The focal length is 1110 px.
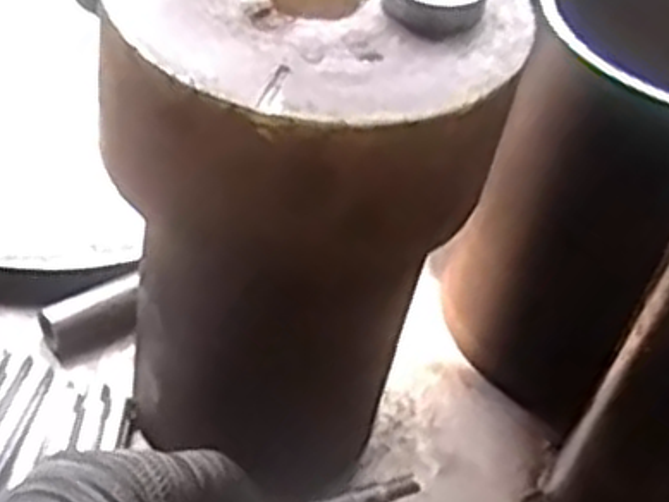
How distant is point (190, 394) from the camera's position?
463 mm

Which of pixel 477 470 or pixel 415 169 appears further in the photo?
pixel 477 470

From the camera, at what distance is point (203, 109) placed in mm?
338

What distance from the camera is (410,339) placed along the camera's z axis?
22.50 inches

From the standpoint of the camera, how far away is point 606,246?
51.8 cm

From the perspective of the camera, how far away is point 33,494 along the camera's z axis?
0.359 metres

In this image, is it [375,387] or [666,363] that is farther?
[375,387]

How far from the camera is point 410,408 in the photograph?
1.773 ft

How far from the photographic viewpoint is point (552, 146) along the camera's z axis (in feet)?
1.649

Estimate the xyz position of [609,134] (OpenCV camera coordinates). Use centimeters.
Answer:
(11.6, -5.0, 49.6)

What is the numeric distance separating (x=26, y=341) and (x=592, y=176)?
10.60 inches

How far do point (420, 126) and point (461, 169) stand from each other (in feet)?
0.130

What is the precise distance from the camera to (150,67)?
34.4cm

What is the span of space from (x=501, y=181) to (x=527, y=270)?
4.7 cm

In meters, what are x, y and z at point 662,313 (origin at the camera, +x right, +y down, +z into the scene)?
(0.118, 0.023, 0.425)

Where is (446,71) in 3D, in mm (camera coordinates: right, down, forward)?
(35, -57, 361)

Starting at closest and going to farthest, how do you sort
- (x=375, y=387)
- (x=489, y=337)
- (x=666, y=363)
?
(x=666, y=363) → (x=375, y=387) → (x=489, y=337)

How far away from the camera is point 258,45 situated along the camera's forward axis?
0.357 meters

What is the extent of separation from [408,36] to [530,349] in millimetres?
220

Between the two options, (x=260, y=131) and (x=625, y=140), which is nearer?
(x=260, y=131)

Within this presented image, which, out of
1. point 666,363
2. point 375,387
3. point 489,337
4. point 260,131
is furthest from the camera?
point 489,337

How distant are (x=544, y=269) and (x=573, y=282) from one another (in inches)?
0.56

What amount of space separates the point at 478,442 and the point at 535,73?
0.173 metres
